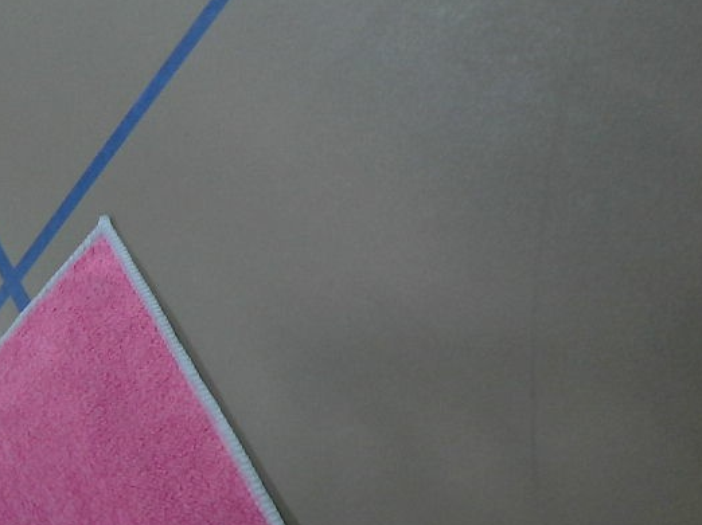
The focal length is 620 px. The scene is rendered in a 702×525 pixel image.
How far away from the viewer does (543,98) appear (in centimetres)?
21.8

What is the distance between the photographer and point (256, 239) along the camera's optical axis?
264mm

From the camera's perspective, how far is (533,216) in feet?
0.695

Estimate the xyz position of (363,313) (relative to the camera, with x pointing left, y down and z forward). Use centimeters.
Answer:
(-0.5, 1.9, 23.4)

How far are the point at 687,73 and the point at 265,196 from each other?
0.524ft

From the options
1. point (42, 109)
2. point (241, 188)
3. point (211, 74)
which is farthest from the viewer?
point (42, 109)

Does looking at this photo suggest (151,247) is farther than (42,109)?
No

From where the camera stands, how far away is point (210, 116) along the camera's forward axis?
0.289 metres

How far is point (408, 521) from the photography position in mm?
212

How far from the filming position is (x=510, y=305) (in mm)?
210

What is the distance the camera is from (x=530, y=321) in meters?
0.206

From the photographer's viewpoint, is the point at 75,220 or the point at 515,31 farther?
the point at 75,220

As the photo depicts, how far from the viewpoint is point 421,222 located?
0.756ft

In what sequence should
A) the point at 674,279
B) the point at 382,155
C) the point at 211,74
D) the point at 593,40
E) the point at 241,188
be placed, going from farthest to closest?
the point at 211,74 → the point at 241,188 → the point at 382,155 → the point at 593,40 → the point at 674,279

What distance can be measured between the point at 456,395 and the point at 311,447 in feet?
0.200

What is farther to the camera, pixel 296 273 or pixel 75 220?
pixel 75 220

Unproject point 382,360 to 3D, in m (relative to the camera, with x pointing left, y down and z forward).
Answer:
(-0.012, 0.036, 0.227)

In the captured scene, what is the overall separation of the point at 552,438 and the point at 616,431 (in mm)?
19

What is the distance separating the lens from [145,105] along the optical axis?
0.311 meters

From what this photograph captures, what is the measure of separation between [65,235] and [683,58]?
0.943 feet

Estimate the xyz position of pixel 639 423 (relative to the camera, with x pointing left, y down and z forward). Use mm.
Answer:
(-86, 48, 186)

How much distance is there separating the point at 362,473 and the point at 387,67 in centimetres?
15.7

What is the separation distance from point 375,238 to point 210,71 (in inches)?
4.90
